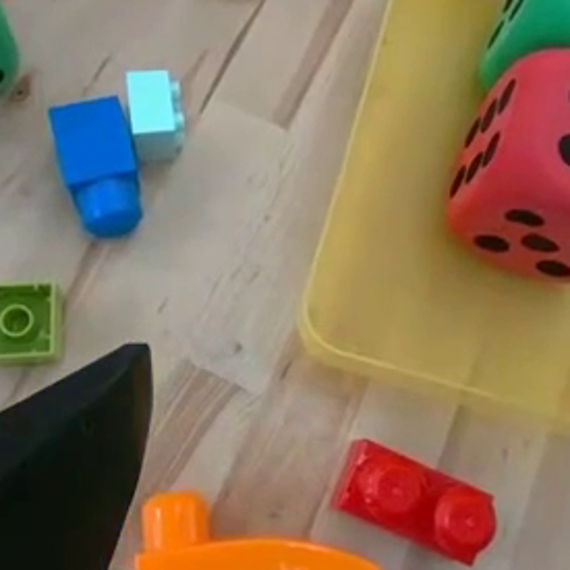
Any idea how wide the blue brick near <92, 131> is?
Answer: ~32 mm
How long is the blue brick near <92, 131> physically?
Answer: ~61 mm
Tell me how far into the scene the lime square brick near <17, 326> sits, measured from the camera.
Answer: ~284 mm
